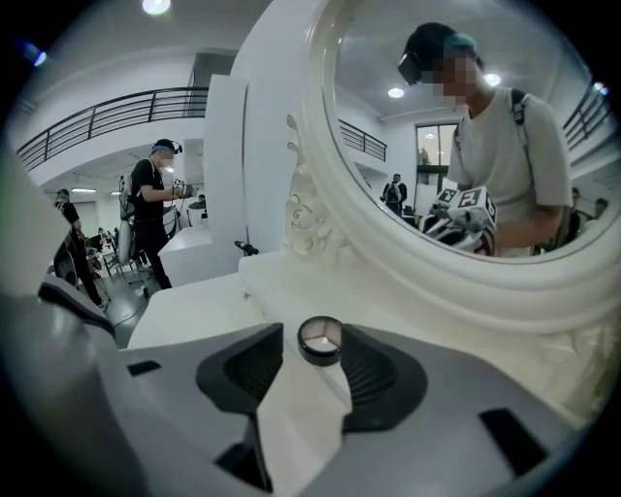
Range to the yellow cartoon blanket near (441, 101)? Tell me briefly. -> I can't spot any yellow cartoon blanket.
At which pixel can you see a white vanity desk, and how far away, in millimetres? -> (195, 312), 281 mm
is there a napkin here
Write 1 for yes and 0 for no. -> 0
Which is the closer of the two, the spot at pixel (387, 252) or the spot at pixel (307, 189)? Tell me briefly. -> The spot at pixel (387, 252) sits closer.
